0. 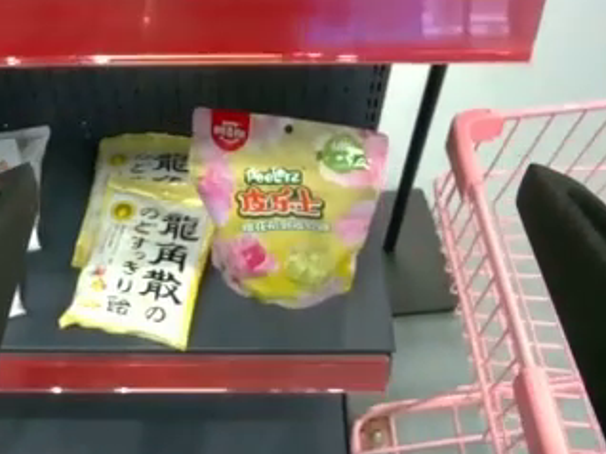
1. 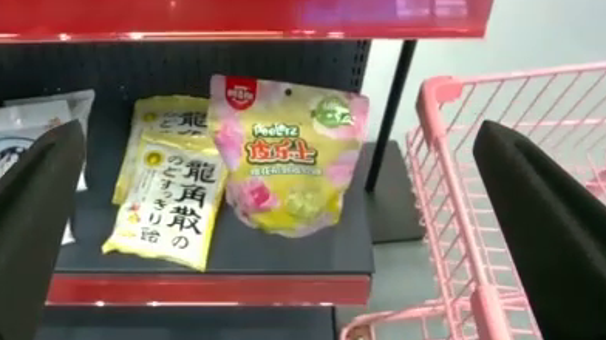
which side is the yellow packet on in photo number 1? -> left
